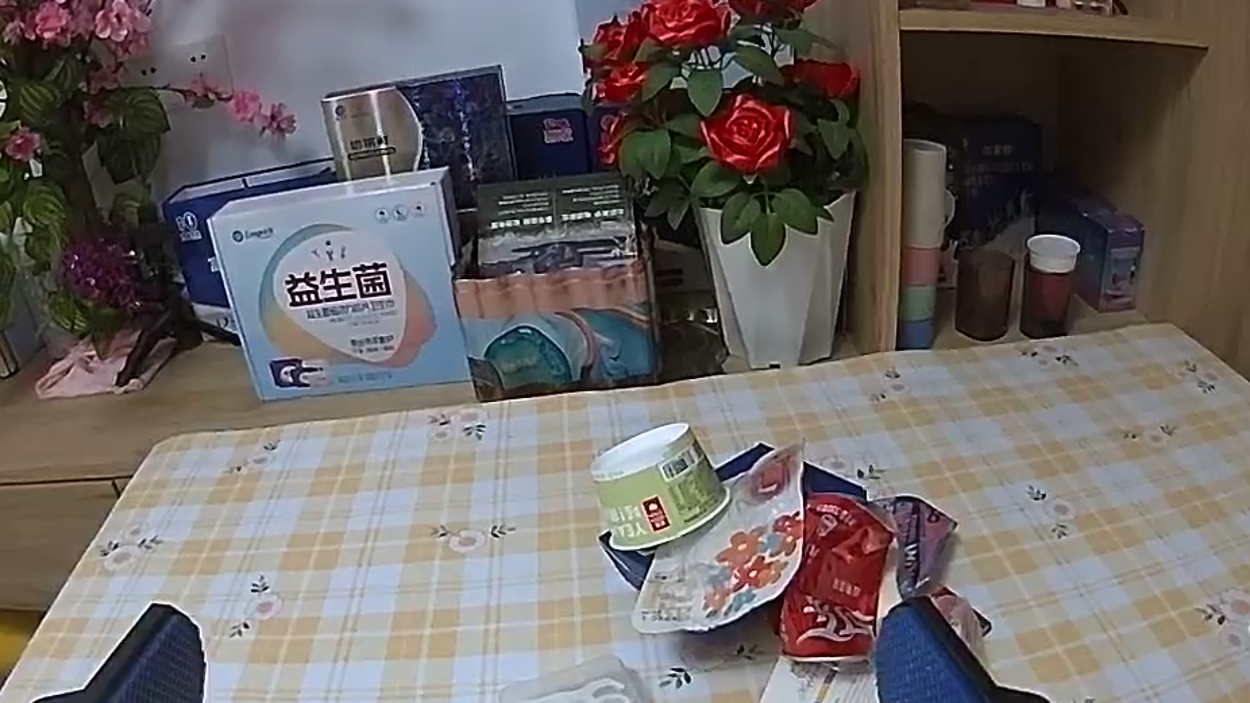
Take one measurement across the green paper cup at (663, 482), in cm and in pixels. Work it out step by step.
Real span ~ 7.3 cm
Edges: (603, 513), (708, 460)
Apparent span = sqrt((708 - 603)**2 + (513 - 460)**2) = 118 px
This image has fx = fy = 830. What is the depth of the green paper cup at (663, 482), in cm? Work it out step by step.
Depth = focal length * real span / apparent span = 830 * 7.3 / 118 = 51.3 cm
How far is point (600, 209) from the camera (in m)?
0.925
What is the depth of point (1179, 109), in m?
0.708
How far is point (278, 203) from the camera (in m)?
0.857
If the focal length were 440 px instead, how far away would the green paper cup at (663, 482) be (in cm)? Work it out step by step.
Depth = focal length * real span / apparent span = 440 * 7.3 / 118 = 27.2 cm
